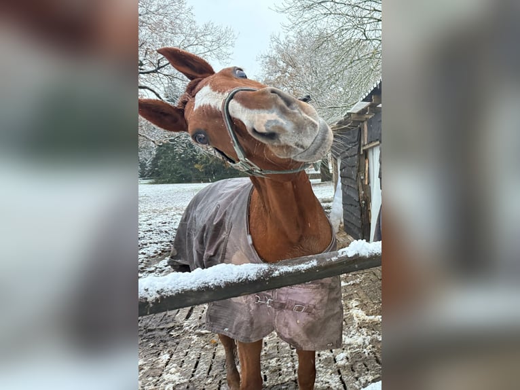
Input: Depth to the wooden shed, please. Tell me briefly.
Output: Roughly 4.65 m from the viewpoint.
